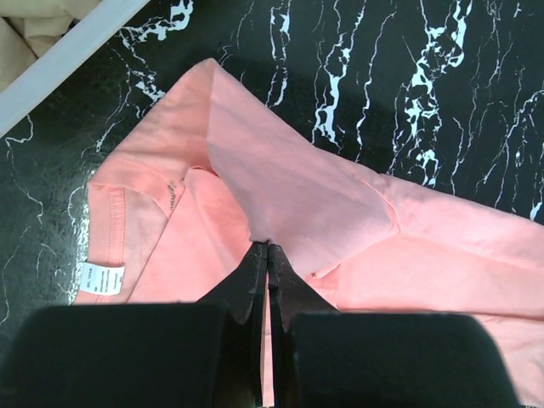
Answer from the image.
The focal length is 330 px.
- depth to the cloth at <456, 259> (m): 0.392
- the small white label_width (m): 0.032
- the small white label depth (m): 0.275
